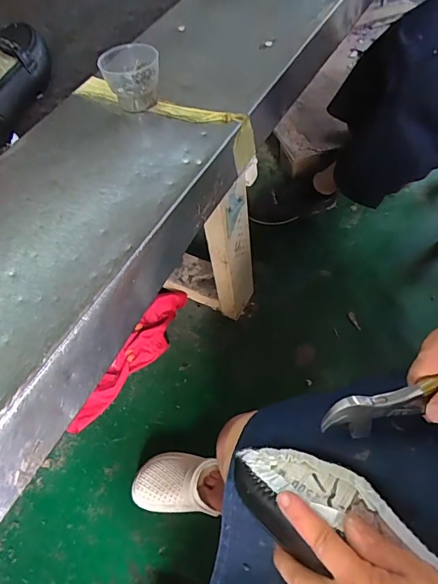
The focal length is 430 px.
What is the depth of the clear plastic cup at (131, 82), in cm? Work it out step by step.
Opposite edges: (132, 43), (132, 112)
Real size ≈ 7.8 cm
Apparent size = 112 - 43 = 69 px
Depth = focal length × real size / apparent size = 430 × 7.8 / 69 = 48.6 cm
